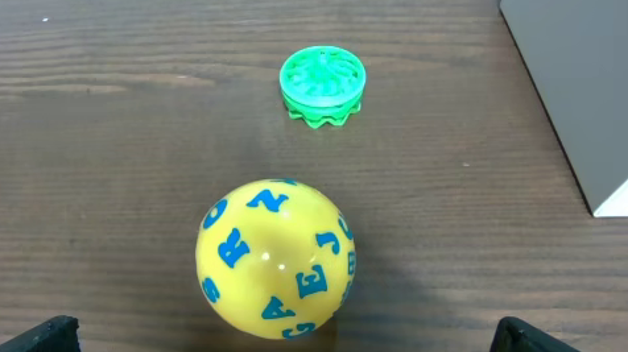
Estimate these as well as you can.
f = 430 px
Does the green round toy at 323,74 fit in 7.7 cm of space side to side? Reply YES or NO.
YES.
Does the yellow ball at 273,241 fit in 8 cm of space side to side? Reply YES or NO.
YES.
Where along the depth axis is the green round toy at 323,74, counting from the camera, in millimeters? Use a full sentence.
The green round toy at 323,74 lies at roughly 260 mm from the camera.
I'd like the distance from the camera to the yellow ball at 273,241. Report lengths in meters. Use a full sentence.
Along the camera's viewing axis, the yellow ball at 273,241 is 0.153 m out.
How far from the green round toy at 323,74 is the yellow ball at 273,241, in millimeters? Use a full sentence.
Between the yellow ball at 273,241 and the green round toy at 323,74, the distance is 142 mm.
